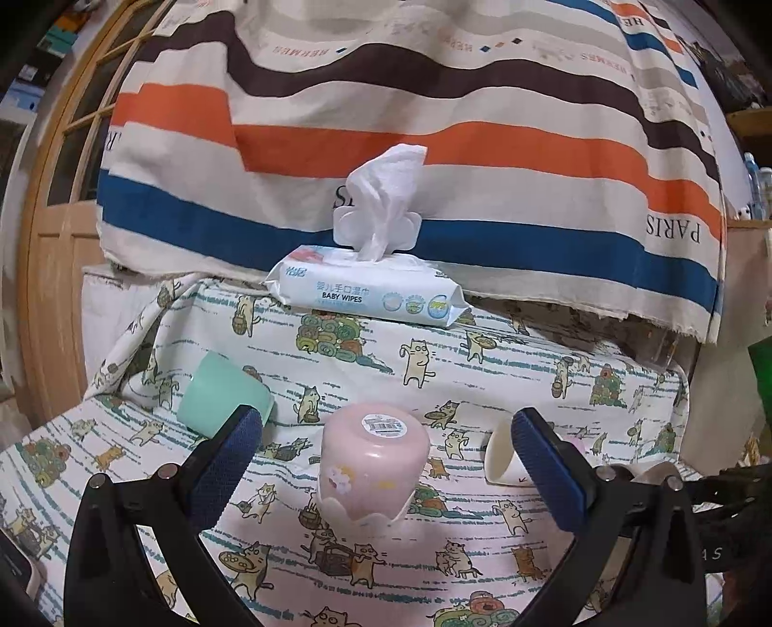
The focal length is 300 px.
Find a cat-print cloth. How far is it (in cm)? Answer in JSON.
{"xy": [467, 553], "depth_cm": 18.3}
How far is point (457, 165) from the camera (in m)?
0.339
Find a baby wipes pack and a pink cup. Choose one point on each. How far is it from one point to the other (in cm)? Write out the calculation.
Baby wipes pack: pixel (400, 288), depth ≈ 30.1 cm
Pink cup: pixel (374, 445), depth ≈ 18.9 cm
Gap in the image plane ≈ 12.0 cm
Depth gap = 30.1 − 18.9 = 11.2 cm
Straight-line distance = √(gap in the image plane² + depth gap²) = √(12.0² + 11.2²) = 16.4 cm
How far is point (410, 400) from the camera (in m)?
0.318
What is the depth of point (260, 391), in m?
0.291
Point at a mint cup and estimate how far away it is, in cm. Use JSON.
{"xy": [218, 386], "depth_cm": 25.6}
